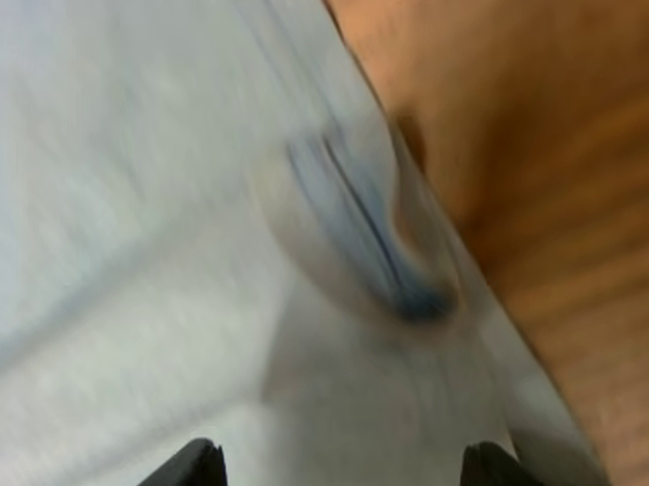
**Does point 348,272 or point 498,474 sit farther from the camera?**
point 348,272

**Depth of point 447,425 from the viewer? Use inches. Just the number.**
5.1

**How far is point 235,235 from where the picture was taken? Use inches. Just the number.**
5.0

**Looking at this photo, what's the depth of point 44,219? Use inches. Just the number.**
5.4

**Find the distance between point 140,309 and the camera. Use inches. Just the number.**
5.4

